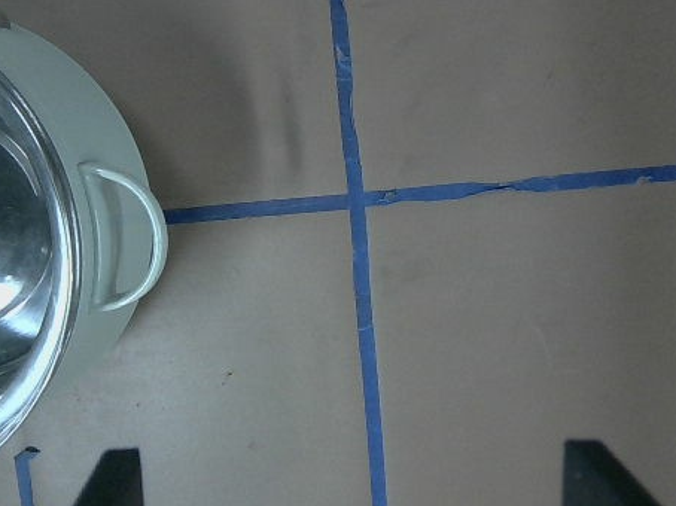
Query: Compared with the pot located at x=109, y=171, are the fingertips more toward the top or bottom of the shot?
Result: bottom
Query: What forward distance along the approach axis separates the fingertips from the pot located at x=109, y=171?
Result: 17.6 cm
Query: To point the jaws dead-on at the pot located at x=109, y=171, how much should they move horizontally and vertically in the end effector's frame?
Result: 10.2 cm left, 6.1 cm up
